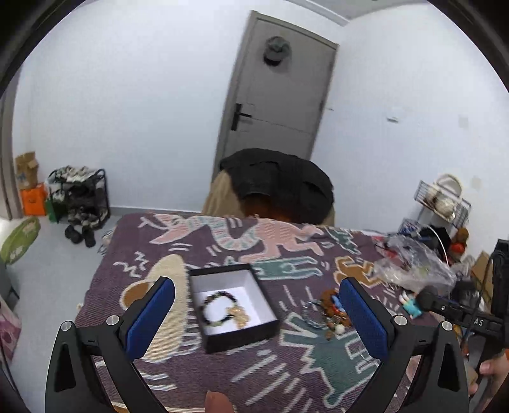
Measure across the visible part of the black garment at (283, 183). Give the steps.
True size: about 48.3 cm
Edge pixels: (221, 160), (333, 202)
Size in the image = sqrt((333 - 221)^2 + (202 - 160)^2) = 120 px
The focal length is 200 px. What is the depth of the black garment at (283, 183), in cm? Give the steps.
Distance = focal length * true size / size in the image = 200 * 48.3 / 120 = 80.5 cm
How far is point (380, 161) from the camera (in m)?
1.005
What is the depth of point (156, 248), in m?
0.374
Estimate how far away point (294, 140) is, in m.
1.677
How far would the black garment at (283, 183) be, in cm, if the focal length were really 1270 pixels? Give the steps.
Distance = focal length * true size / size in the image = 1270 * 48.3 / 120 = 511.2 cm
